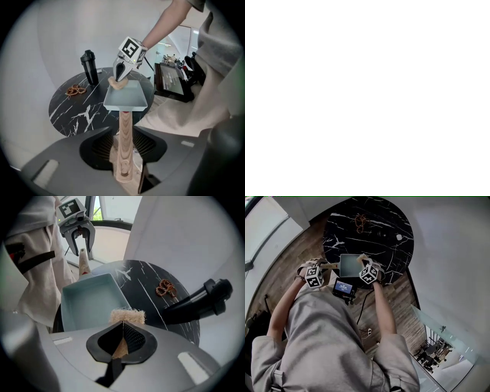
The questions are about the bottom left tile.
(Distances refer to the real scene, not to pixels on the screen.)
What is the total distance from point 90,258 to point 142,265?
4.865 feet

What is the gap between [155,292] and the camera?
0.230m

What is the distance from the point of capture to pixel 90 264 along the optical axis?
3.930ft

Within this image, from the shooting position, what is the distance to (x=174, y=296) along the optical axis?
0.774 ft

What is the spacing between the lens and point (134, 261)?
0.329m

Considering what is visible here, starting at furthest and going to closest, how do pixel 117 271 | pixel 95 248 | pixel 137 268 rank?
pixel 95 248, pixel 137 268, pixel 117 271

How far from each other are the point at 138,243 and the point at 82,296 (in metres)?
0.646

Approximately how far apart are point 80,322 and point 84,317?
16 mm

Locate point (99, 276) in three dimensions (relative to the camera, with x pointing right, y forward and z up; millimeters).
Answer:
(-70, 165, 49)

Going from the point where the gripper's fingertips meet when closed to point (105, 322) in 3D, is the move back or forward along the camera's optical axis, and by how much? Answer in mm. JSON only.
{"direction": "forward", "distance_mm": 32}

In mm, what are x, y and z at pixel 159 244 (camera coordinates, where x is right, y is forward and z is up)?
(334, 384, 444)

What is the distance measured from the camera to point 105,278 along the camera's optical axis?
7.16 inches

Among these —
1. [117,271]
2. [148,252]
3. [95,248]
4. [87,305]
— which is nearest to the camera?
[87,305]

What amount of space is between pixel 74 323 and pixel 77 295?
0.084 meters

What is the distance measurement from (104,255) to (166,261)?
1.179 m

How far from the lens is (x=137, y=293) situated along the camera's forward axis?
20.8 cm

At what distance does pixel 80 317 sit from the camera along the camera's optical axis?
13.0cm

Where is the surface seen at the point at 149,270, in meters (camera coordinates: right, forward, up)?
(0.153, 0.306, 0.127)

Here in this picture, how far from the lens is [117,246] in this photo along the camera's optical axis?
0.877 metres

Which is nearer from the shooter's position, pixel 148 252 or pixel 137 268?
pixel 137 268

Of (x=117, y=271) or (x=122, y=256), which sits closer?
(x=117, y=271)

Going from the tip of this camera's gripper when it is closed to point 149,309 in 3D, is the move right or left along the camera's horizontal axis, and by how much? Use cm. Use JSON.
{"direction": "right", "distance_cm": 9.8}

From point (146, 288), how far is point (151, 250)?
1.627ft

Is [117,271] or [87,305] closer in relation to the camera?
[87,305]

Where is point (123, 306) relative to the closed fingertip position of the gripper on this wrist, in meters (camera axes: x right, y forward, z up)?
(0.008, 0.060, 0.014)

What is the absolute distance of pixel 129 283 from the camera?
0.226m

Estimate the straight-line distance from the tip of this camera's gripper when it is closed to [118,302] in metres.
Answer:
0.071
